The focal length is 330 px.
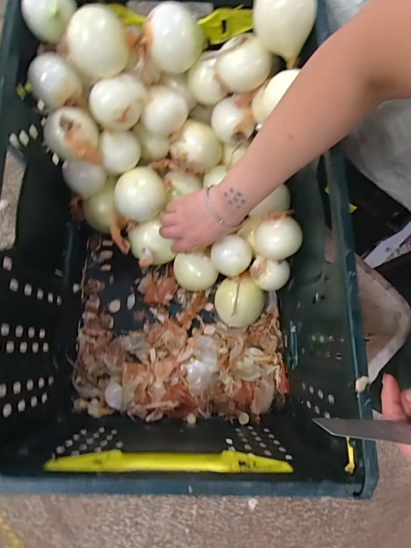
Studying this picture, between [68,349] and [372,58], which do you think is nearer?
[372,58]

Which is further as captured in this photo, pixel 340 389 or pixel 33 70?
pixel 33 70

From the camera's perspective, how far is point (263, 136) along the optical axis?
1.176 feet

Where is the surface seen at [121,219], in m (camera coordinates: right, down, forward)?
(-0.141, -0.092, 0.554)

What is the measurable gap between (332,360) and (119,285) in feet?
1.336

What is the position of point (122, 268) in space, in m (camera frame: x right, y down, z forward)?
(-0.161, -0.011, 0.643)

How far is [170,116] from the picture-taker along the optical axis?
19.30 inches

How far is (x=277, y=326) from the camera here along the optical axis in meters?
0.585

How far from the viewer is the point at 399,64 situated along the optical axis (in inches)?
9.11

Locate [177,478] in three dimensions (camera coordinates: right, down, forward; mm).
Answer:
(-25, 188, 303)

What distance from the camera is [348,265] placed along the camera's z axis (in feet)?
1.109

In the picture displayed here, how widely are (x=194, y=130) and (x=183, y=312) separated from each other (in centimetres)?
31.8

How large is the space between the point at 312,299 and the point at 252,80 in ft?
1.046

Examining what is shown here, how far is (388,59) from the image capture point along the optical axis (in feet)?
0.763

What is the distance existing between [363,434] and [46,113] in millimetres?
539

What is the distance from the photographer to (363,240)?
41.42 inches

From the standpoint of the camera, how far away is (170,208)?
50.0 centimetres

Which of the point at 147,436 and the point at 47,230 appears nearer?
the point at 147,436

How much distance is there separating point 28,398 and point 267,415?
1.177ft

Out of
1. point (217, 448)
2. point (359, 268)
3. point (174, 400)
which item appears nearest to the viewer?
point (217, 448)

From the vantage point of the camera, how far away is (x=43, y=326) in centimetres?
49.2

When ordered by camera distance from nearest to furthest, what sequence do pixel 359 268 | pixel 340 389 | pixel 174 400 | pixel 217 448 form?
pixel 340 389, pixel 217 448, pixel 174 400, pixel 359 268
